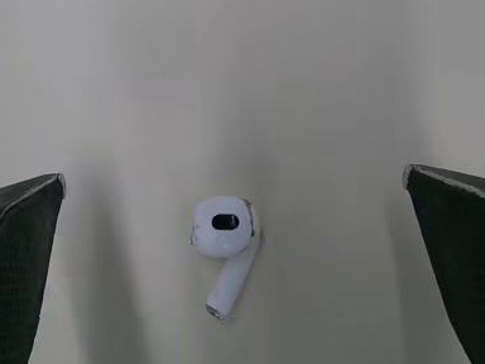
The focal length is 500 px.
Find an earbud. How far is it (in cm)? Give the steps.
Pixel: (225, 220)
Opposite edges: (218, 317), (230, 198)
Size in the image = sqrt((230 - 218)^2 + (317 - 198)^2) = 120 px
Real size: about 3.1 cm
Distance = focal length * real size / size in the image = 500 * 3.1 / 120 = 12.9 cm
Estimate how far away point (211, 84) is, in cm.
12.7
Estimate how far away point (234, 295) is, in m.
0.12
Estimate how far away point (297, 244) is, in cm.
12.5
